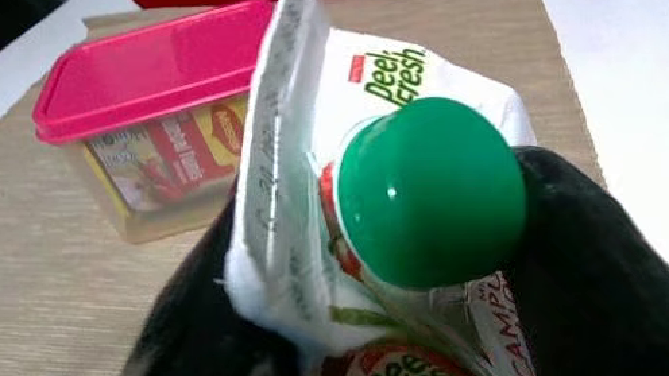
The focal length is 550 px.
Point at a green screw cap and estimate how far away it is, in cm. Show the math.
Position in the image: (432, 192)
Endpoints: (389, 114), (472, 280)
Apparent span = sqrt((472 - 389)^2 + (280 - 114)^2) = 186 px
Physical span ≈ 2.5 cm
Distance = focal length * physical span / apparent span = 550 * 2.5 / 186 = 7.4 cm
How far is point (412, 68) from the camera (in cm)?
10.2
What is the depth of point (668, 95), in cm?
23.8
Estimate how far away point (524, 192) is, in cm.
7.3
